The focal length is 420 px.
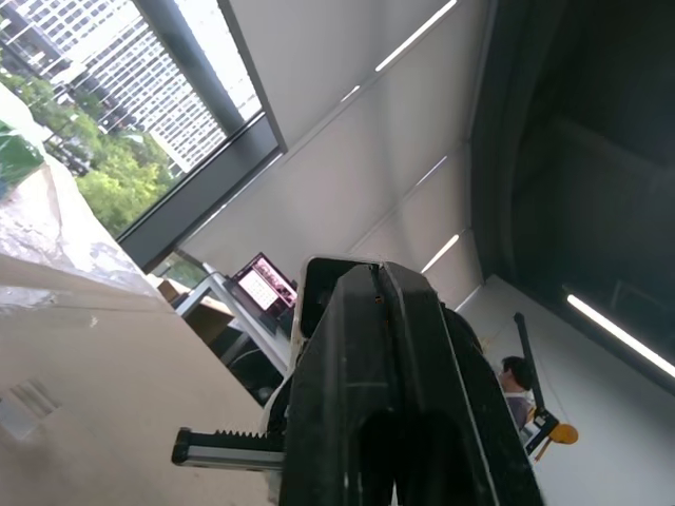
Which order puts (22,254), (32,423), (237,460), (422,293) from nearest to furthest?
(422,293)
(237,460)
(32,423)
(22,254)

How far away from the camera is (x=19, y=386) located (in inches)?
11.22

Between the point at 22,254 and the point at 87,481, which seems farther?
the point at 22,254

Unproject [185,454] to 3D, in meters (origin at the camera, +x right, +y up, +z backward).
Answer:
(-0.047, -0.062, -0.124)

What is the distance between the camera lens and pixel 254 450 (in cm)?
13.1

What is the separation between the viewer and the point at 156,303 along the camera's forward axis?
699 millimetres

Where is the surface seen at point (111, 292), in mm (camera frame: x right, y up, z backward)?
(-309, -56, -557)

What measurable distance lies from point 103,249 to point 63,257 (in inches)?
5.27

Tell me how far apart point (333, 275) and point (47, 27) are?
5.409 feet

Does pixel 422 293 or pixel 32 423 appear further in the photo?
pixel 32 423

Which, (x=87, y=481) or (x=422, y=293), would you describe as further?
(x=87, y=481)

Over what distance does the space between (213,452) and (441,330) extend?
0.096 meters

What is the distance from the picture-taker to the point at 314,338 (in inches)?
2.72

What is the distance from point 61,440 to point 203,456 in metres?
0.225

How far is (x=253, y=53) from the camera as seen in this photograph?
1.388 meters

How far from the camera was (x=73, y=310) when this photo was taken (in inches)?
17.36

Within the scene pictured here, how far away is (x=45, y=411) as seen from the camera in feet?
0.943

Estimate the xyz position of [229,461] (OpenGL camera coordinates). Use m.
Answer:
(-0.034, -0.066, -0.127)

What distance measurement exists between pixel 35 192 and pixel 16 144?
2.72 inches

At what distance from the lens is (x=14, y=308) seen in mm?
355

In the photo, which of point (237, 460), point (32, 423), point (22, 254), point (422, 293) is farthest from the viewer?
point (22, 254)

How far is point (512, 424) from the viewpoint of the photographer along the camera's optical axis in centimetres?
6.0

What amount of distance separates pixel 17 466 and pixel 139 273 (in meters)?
0.514
